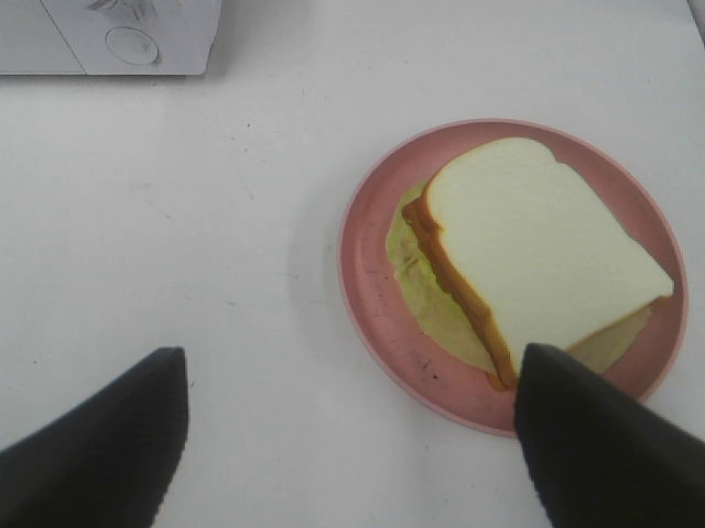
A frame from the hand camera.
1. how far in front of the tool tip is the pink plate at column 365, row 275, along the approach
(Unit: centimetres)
roughly 22.2 cm
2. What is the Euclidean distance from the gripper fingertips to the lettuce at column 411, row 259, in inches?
roughly 8.7 in
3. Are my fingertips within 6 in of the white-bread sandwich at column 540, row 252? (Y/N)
N
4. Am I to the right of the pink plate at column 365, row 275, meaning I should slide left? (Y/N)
N
